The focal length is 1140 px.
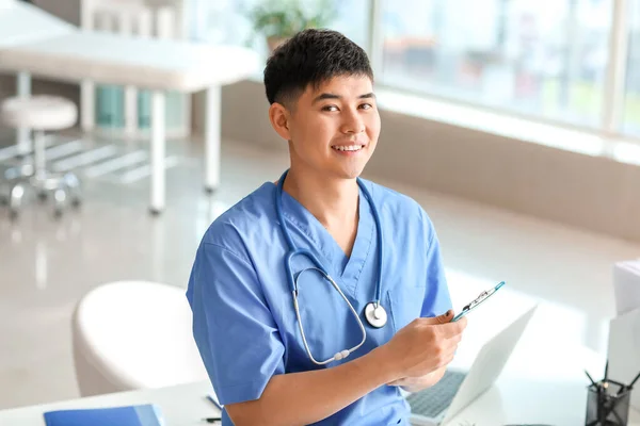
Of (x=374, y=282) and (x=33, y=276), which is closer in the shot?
(x=374, y=282)

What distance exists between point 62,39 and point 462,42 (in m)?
2.04

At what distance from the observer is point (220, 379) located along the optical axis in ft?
5.36

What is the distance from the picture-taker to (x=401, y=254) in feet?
6.03

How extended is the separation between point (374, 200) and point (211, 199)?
3790 mm

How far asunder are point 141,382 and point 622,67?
11.9 feet

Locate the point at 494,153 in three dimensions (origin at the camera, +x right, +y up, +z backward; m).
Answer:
(0.85, 0.29, -5.55)

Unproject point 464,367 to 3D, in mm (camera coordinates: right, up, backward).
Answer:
(283, -304, -2225)

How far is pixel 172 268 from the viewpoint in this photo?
4.66 metres

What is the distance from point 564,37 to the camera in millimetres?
5500

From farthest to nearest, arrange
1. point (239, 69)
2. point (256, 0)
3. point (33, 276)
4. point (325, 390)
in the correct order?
point (256, 0), point (239, 69), point (33, 276), point (325, 390)

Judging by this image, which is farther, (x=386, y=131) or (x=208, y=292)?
(x=386, y=131)

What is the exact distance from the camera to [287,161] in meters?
6.30

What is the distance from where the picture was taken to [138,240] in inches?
197

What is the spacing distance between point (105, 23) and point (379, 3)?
1618 mm

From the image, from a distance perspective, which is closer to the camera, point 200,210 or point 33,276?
point 33,276

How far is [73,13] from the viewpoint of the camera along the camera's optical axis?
7.01 metres

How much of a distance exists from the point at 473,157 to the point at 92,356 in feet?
11.8

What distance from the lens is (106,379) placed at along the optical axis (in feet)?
7.48

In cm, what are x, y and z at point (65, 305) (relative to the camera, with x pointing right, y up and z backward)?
(-95, -35, -426)

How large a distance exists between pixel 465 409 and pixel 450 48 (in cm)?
421

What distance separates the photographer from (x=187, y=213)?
5.39m

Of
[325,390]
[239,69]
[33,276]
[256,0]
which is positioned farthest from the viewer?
[256,0]
